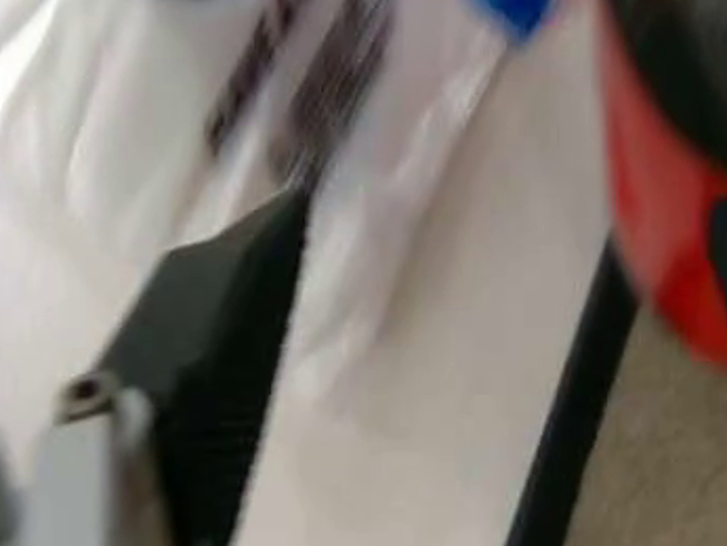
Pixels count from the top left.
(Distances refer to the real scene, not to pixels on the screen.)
Q: How far do you reckon pixel (295,85) is from pixel (196,206)?
A: roughly 7.6 cm
Q: What distance is pixel (471,112) from the camera at?
A: It's 43.0 cm away.
Q: In this image, is pixel (295,85) over 70 cm away from the camera? Write 1 for yes and 0 for no.
A: 0
Q: For this image, is pixel (520,265) less than 80 cm away from the camera? Write 1 for yes and 0 for no.
A: 1
